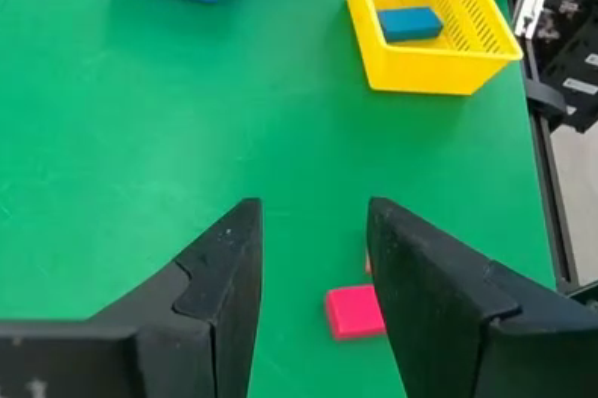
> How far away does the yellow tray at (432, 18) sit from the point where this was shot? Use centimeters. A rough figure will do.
45 centimeters.
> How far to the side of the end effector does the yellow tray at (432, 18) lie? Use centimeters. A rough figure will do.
Right: 14 centimeters.
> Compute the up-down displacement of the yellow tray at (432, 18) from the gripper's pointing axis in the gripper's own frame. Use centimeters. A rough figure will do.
Up: 1 centimeter.
